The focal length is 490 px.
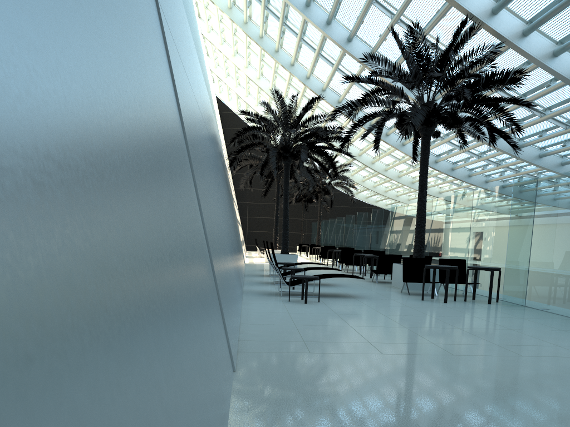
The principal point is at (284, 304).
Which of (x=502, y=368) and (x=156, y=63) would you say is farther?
(x=502, y=368)

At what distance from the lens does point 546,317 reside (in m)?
8.69

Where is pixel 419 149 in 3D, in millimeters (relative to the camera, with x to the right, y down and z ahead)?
(6775, -7791, 24457)

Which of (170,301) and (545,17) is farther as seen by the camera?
(545,17)

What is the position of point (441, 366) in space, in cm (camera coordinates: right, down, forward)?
(161, 64, 500)

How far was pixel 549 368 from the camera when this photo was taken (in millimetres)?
5037

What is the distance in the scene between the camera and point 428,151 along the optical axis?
1297 cm

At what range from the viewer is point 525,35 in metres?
12.2

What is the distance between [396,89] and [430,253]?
529 centimetres

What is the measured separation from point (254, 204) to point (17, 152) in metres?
42.6

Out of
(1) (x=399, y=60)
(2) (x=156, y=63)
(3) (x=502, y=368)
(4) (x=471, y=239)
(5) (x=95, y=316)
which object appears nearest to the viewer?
(5) (x=95, y=316)

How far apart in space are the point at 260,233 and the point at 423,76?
1247 inches

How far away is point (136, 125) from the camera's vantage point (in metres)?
2.05

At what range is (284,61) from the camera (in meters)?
23.4

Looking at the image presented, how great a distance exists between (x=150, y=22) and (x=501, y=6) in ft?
38.3

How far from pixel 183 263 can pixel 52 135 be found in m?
1.60

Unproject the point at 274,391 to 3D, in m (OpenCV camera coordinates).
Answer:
(-0.09, 0.72, 3.98)

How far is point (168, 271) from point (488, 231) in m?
11.3

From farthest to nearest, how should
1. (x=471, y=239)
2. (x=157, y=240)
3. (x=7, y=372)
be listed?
1. (x=471, y=239)
2. (x=157, y=240)
3. (x=7, y=372)

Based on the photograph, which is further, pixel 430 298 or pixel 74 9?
pixel 430 298

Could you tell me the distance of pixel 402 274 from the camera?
1208 cm

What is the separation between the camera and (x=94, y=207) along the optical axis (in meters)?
1.25

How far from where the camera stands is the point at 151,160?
2.26 meters
